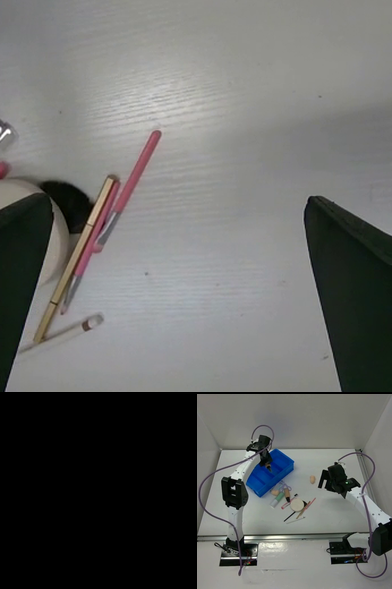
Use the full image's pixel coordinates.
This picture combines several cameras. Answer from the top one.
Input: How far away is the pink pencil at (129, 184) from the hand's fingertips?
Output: approximately 17.7 centimeters
